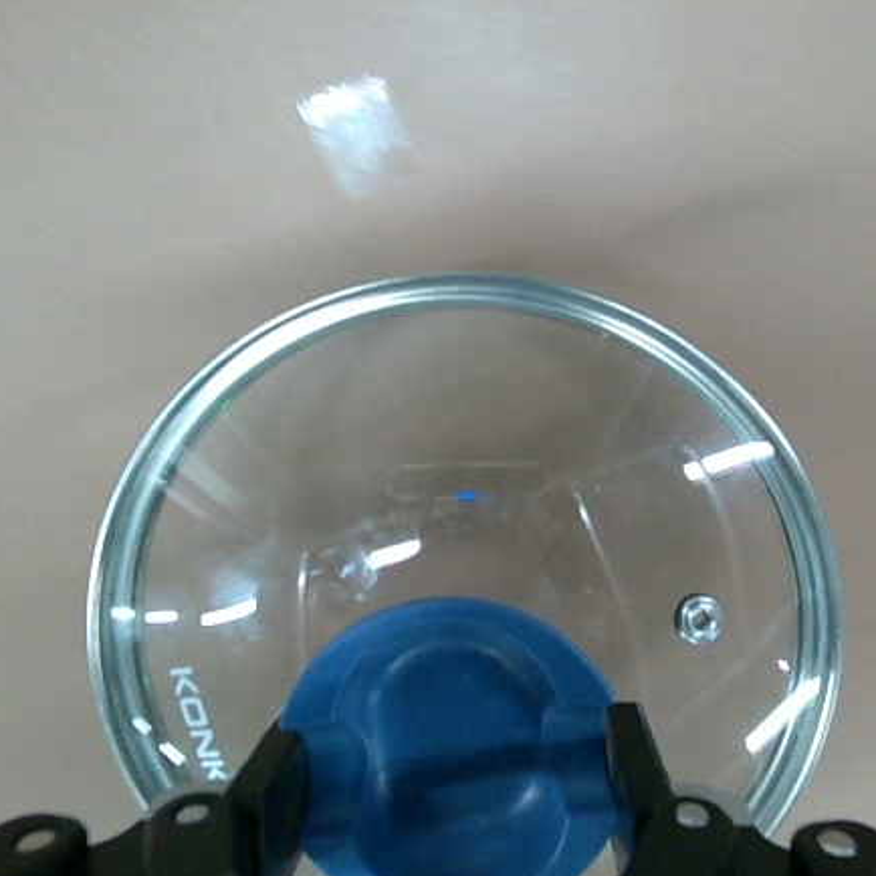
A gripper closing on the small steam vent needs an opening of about 1.7 cm.
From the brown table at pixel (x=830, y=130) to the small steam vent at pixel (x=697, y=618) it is 16.2 cm.
